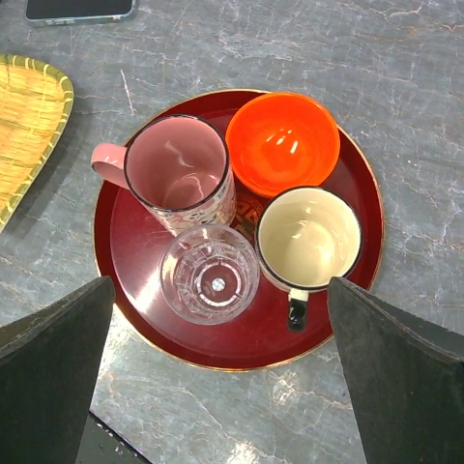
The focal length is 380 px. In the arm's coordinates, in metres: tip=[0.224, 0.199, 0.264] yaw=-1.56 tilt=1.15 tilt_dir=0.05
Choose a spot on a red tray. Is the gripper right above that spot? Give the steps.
Red tray: at (257, 340)
Going straight down, the gripper lands at: (241, 313)
Offset right in the picture ≈ 0.012 m
Offset up in the picture ≈ -0.021 m
Picture right, in the arm's axes = (cos(yaw), sin(yaw)) = (cos(-1.56), sin(-1.56)) = (0.011, -1.000)
Picture up, in the arm's axes = (-sin(yaw), cos(yaw)) = (1.000, 0.011)
Move = offset right × picture right + offset up × picture up = 0.012 × (0.011, -1.000) + (-0.021) × (1.000, 0.011) = (-0.021, -0.012) m
New position = tip + move = (0.224, 0.199) + (-0.021, -0.012) = (0.203, 0.187) m
Distance to move = √((-0.021)² + (-0.012)²) = 0.024 m
Lined up (within 0.02 m)? 0.024 ≥ 0.02, so no
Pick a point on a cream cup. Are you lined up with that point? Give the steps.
Cream cup: at (308, 231)
Going straight down, the gripper lands at: (241, 313)
Offset right in the picture ≈ 0.069 m
Offset up in the picture ≈ 0.087 m
Picture right, in the arm's axes = (cos(yaw), sin(yaw)) = (cos(-1.56), sin(-1.56)) = (0.011, -1.000)
Picture up, in the arm's axes = (-sin(yaw), cos(yaw)) = (1.000, 0.011)
Move = offset right × picture right + offset up × picture up = 0.069 × (0.011, -1.000) + 0.087 × (1.000, 0.011) = (0.088, -0.068) m
New position = tip + move = (0.224, 0.199) + (0.088, -0.068) = (0.312, 0.131) m
Distance to move = √(0.088² + (-0.068)²) = 0.111 m
Lined up (within 0.02 m)? 0.111 ≥ 0.02, so no
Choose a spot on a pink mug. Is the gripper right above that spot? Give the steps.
Pink mug: at (173, 166)
Going straight down, the gripper lands at: (241, 313)
Offset right in the picture ≈ -0.065 m
Offset up in the picture ≈ 0.148 m
Picture right, in the arm's axes = (cos(yaw), sin(yaw)) = (cos(-1.56), sin(-1.56)) = (0.011, -1.000)
Picture up, in the arm's axes = (-sin(yaw), cos(yaw)) = (1.000, 0.011)
Move = offset right × picture right + offset up × picture up = -0.065 × (0.011, -1.000) + 0.148 × (1.000, 0.011) = (0.147, 0.067) m
New position = tip + move = (0.224, 0.199) + (0.147, 0.067) = (0.371, 0.266) m
Distance to move = √(0.147² + 0.067²) = 0.162 m
Lined up (within 0.02 m)? 0.162 ≥ 0.02, so no
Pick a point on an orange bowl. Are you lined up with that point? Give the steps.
Orange bowl: at (282, 137)
Going straight down, the gripper lands at: (241, 313)
Offset right in the picture ≈ 0.045 m
Offset up in the picture ≈ 0.182 m
Picture right, in the arm's axes = (cos(yaw), sin(yaw)) = (cos(-1.56), sin(-1.56)) = (0.011, -1.000)
Picture up, in the arm's axes = (-sin(yaw), cos(yaw)) = (1.000, 0.011)
Move = offset right × picture right + offset up × picture up = 0.045 × (0.011, -1.000) + 0.182 × (1.000, 0.011) = (0.182, -0.043) m
New position = tip + move = (0.224, 0.199) + (0.182, -0.043) = (0.406, 0.156) m
Distance to move = √(0.182² + (-0.043)²) = 0.187 m
Lined up (within 0.02 m)? 0.187 ≥ 0.02, so no
